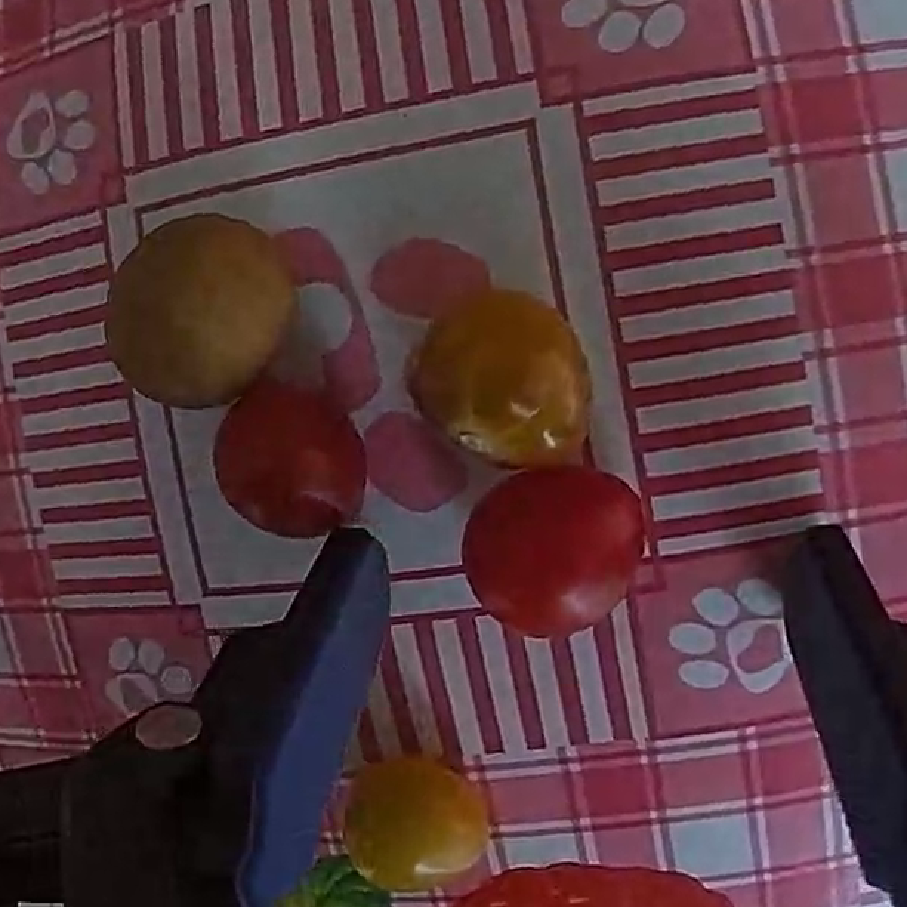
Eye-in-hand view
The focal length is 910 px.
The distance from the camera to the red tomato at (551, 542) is 0.110 m.
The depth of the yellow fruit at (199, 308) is 0.108 m.
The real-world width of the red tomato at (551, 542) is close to 0.022 m.
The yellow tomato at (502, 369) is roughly 0.022 m across.
